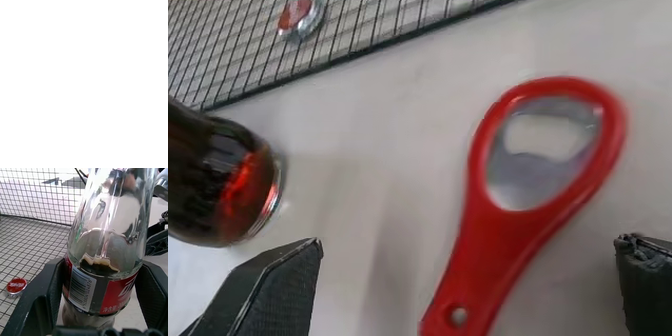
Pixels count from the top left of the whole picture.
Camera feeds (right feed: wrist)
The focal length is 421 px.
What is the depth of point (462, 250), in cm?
11.8
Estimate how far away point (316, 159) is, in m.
0.172
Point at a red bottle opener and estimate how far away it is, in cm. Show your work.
Location: (528, 197)
Endpoints: (421, 321), (590, 84)
Size in the image = √((590 - 421)² + (321 - 84)²) = 291 px
Real size ≈ 8.2 cm
Depth = focal length × real size / size in the image = 421 × 8.2 / 291 = 11.9 cm
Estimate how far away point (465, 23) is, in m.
0.156
